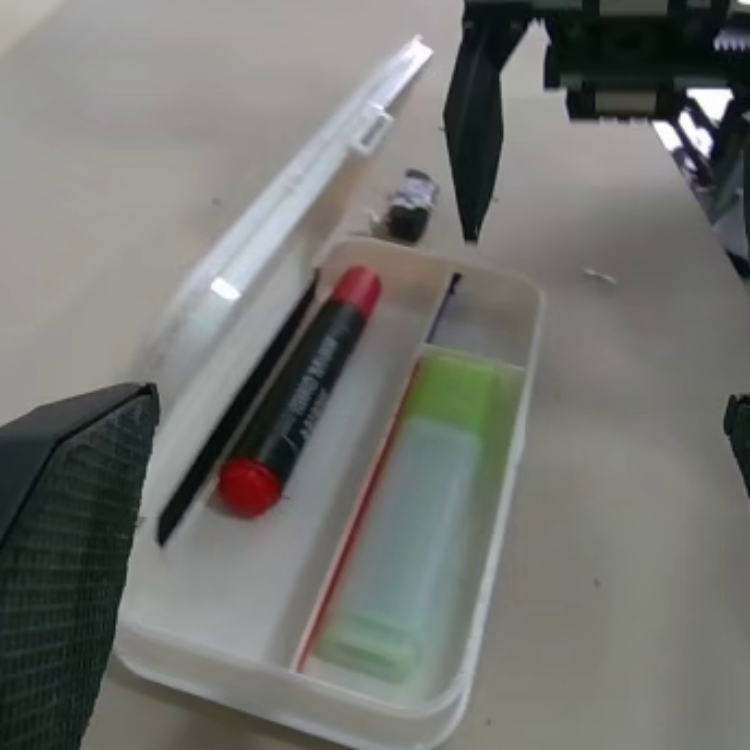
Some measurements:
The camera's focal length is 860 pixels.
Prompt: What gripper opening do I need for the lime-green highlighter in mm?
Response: About 28 mm.

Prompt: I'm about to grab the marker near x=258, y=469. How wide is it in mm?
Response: Probably around 16 mm.

